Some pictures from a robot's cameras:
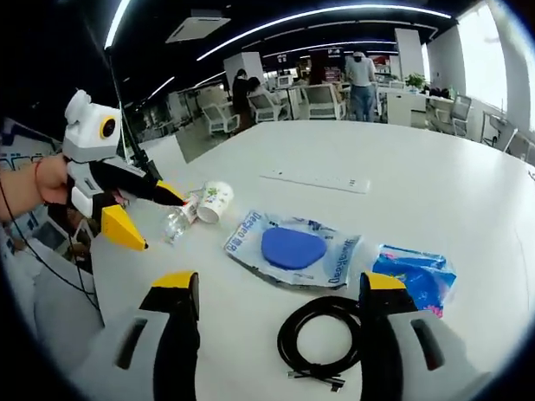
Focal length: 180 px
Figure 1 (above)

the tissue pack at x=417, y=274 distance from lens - 16 cm.
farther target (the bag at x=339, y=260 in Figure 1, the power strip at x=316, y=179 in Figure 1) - The power strip.
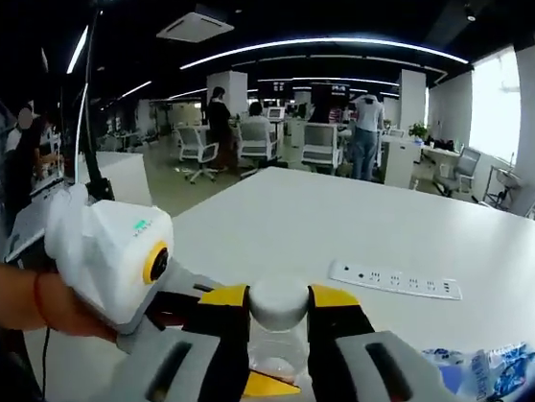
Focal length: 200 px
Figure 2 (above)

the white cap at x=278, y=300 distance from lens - 9 cm.
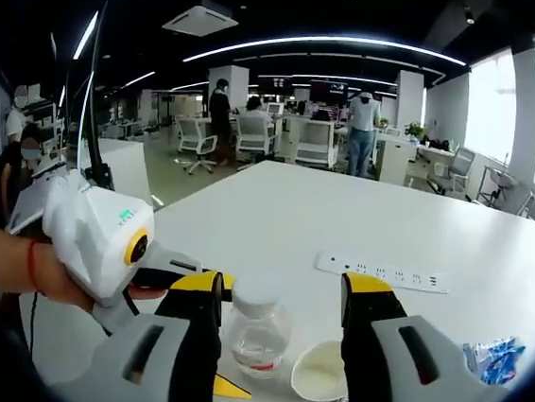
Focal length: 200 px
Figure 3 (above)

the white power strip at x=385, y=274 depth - 32 cm.
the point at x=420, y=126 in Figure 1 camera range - 253 cm.
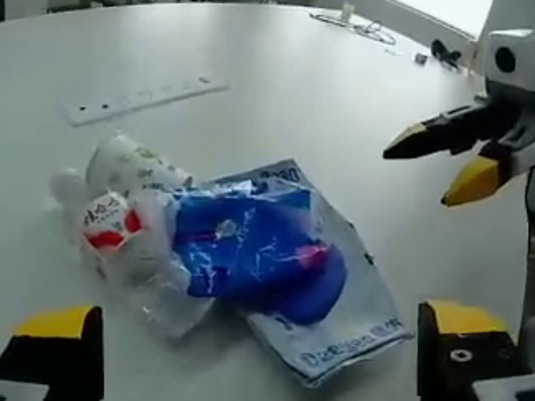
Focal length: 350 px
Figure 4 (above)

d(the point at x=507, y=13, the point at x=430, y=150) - 216 cm.
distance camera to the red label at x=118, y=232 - 23 cm.
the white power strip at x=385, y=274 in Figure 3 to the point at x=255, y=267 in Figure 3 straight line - 25 cm.
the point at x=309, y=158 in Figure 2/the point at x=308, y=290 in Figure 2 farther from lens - The point at x=309, y=158 in Figure 2.
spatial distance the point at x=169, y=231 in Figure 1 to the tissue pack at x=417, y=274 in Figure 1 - 45 cm.
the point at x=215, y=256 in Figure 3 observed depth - 37 cm.
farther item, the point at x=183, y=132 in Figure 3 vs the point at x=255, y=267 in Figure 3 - The point at x=183, y=132 in Figure 3.
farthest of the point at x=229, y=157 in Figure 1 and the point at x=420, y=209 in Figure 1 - The point at x=229, y=157 in Figure 1.
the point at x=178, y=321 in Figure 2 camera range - 14 cm.
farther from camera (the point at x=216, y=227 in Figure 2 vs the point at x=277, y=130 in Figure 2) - The point at x=277, y=130 in Figure 2.
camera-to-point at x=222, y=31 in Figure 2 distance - 237 cm.
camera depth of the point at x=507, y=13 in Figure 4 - 156 cm.
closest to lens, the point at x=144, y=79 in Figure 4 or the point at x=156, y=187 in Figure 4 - The point at x=156, y=187 in Figure 4.
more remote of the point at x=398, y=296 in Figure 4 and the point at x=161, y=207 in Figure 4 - The point at x=398, y=296 in Figure 4.
